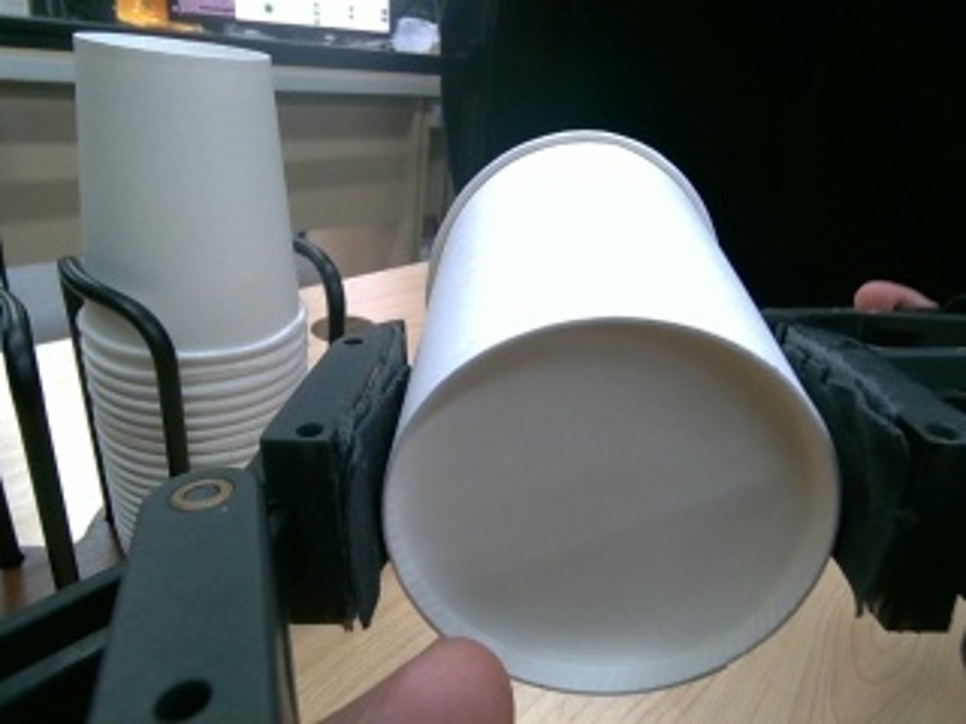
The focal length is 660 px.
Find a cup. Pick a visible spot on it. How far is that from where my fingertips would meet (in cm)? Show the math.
Where the fingertips would meet: at (584, 399), depth ~ 11.2 cm
Cup: at (608, 438), depth ~ 8.0 cm
Ahead = object depth - fingertip depth = 8.0 - 11.2 = -3.2 cm
Right of the fingertips ~ 0.0 cm
Down from the fingertips ~ 0.3 cm
Total distance = sqrt(ahead**2 + right**2 + down**2) = sqrt((-3.2)**2 + 0.0**2 + 0.3**2) = 3.2 cm
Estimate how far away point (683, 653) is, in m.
0.087
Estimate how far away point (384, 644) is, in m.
0.251
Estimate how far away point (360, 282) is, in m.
0.578
